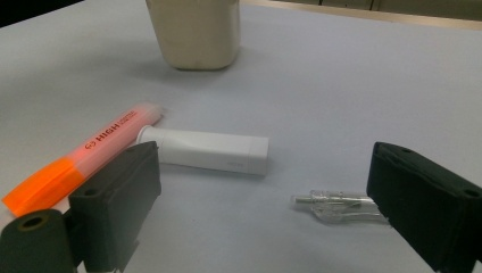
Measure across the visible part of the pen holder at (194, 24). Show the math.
True size ≈ 8.2 cm
Edges: (156, 35), (239, 35)
Size in pixels = 239 − 156 = 83 px
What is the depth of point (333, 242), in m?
0.131
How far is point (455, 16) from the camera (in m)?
1.175
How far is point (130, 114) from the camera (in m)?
0.201
